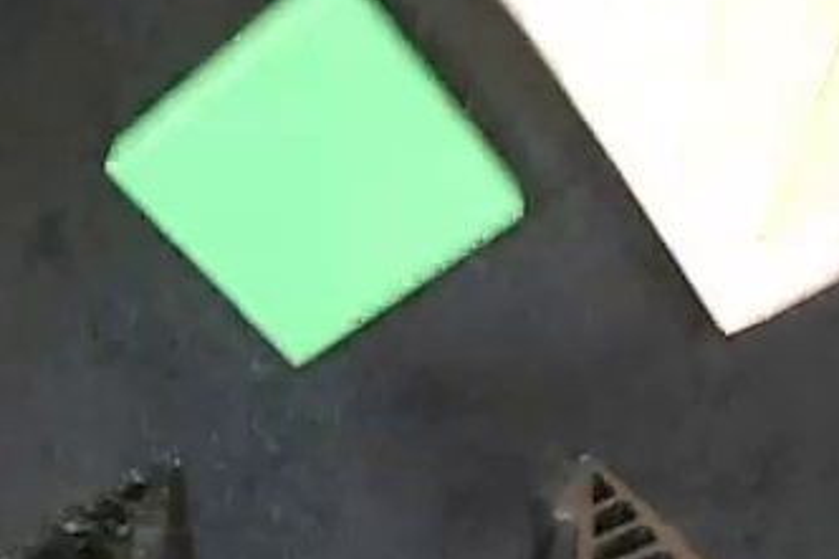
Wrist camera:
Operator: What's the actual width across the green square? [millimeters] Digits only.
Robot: 36
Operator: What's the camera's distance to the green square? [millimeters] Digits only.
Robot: 133
